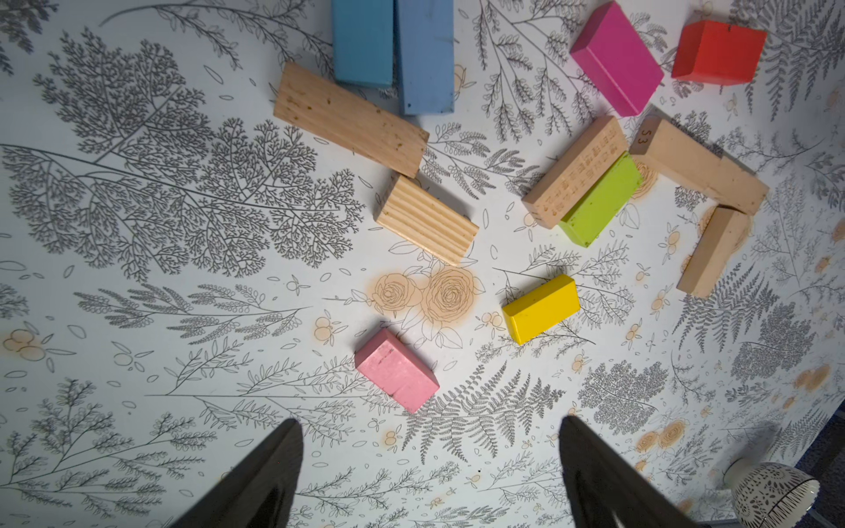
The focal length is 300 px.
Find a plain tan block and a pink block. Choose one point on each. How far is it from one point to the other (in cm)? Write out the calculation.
Plain tan block: at (315, 105), depth ≈ 14.3 cm
Pink block: at (611, 53), depth ≈ 17.7 cm
Gap in the image plane ≈ 17.1 cm
Depth gap = 17.7 - 14.3 = 3.4 cm
Straight-line distance = √(gap in the image plane² + depth gap²) = √(17.1² + 3.4²) = 17.4 cm
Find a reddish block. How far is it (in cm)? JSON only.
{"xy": [720, 50], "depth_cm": 19.7}
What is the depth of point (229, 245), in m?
0.164
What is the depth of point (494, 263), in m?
0.217
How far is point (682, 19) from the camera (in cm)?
19.9
